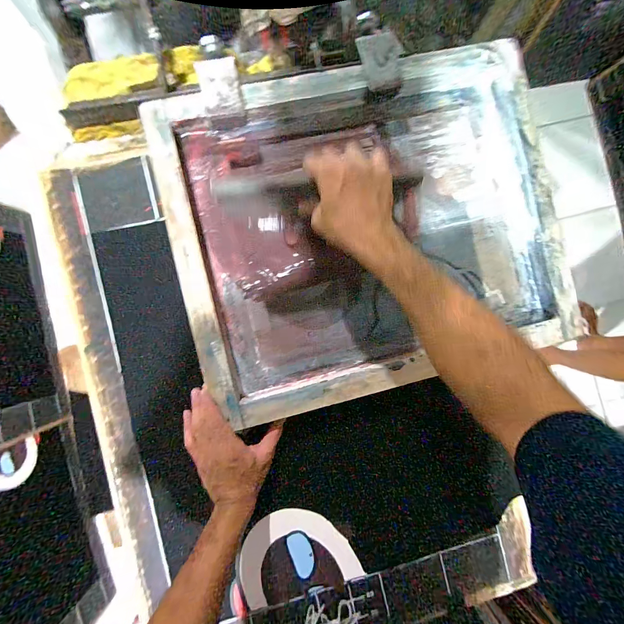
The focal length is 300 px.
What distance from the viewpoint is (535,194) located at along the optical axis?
45.8cm

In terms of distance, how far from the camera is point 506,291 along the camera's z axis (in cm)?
48.3

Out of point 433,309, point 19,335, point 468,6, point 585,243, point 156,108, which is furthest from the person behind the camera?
point 585,243

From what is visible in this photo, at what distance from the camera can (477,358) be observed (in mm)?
283

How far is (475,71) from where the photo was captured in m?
0.46

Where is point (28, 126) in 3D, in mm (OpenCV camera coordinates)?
(-1137, -745, 1217)

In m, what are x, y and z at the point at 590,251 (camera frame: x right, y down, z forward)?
(1.294, -0.279, 1.392)

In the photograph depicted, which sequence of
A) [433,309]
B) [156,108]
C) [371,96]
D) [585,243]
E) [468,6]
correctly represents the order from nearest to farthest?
[433,309] → [156,108] → [371,96] → [468,6] → [585,243]

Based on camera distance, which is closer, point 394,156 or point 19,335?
point 394,156

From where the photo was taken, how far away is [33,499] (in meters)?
1.03

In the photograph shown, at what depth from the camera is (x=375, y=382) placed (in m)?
0.43

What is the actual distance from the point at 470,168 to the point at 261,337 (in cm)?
43.0

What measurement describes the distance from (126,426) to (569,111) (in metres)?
1.94

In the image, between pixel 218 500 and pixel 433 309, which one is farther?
pixel 218 500

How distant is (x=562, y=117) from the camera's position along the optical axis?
4.351 feet

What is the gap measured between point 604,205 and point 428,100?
129.6 centimetres

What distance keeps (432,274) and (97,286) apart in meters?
0.45

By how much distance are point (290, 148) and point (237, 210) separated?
0.13 metres

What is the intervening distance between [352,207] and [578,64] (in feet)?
5.77

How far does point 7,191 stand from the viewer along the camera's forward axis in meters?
1.18

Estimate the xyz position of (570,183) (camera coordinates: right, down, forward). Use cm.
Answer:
(114.6, -57.1, 132.9)

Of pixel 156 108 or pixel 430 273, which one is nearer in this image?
pixel 430 273

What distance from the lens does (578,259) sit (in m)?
1.44
